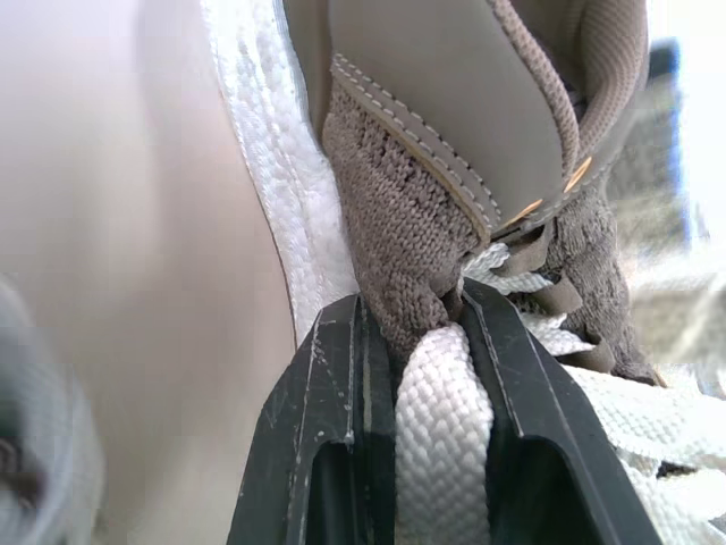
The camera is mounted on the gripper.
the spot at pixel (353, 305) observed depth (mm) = 76
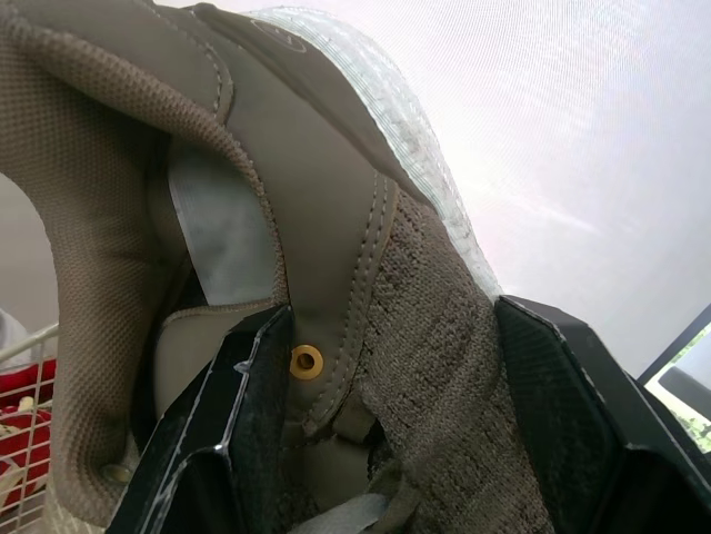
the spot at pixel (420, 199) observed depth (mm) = 103
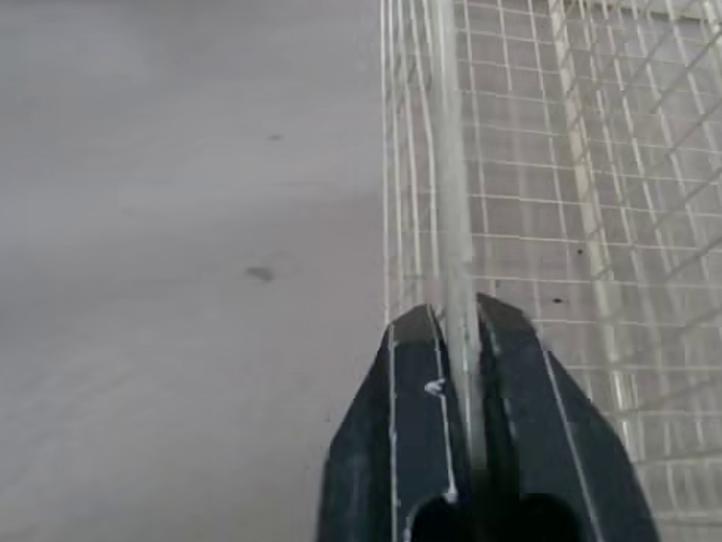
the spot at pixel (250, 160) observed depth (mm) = 208
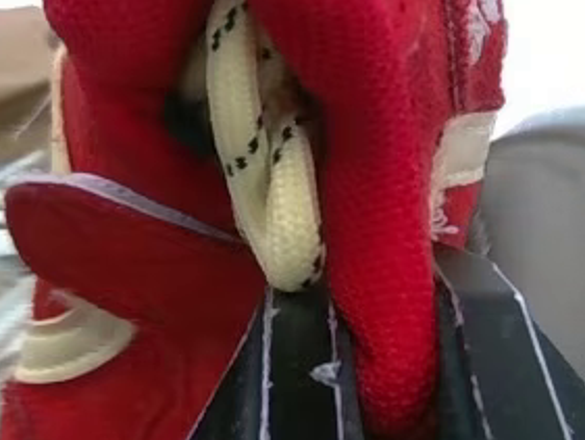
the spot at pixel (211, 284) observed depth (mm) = 96
